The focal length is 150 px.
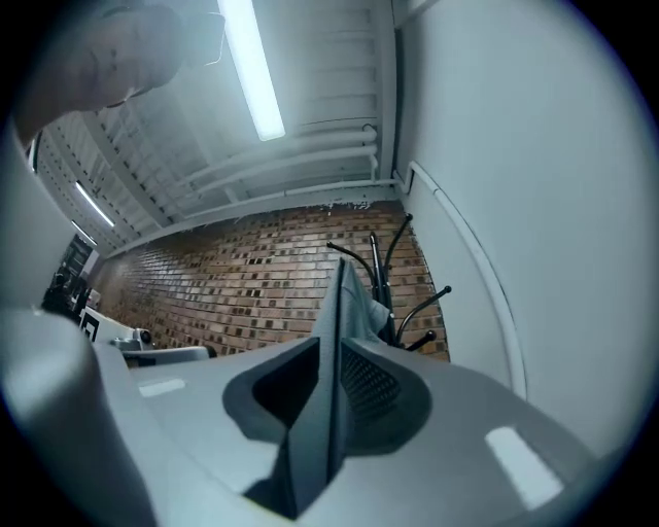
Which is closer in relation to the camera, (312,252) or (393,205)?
(312,252)

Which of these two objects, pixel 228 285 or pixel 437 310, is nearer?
pixel 437 310

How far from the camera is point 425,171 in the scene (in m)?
0.74

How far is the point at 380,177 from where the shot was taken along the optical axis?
51.22 inches

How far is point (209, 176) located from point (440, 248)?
7.035 feet

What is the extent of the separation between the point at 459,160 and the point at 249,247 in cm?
136.7

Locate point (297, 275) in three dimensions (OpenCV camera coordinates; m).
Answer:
(-0.206, 0.078, 0.934)

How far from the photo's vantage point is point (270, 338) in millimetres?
740

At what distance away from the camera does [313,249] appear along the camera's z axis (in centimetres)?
102.9

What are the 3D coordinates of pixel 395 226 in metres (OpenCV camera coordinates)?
(0.462, -0.253, 1.049)

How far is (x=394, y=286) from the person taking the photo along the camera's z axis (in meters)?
0.81

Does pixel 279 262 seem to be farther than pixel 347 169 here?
No

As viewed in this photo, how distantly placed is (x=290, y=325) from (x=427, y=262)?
0.86m

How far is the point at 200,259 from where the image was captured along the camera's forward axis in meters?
1.16

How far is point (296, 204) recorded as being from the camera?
1.36 metres

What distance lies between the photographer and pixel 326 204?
4.252 feet

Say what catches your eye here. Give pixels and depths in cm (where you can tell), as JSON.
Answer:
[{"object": "brick wall", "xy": [226, 288], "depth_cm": 95.0}, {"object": "grey clothing", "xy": [356, 305]}, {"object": "coat rack", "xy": [424, 305], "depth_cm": 38.1}]

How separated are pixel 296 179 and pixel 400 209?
112.9 cm
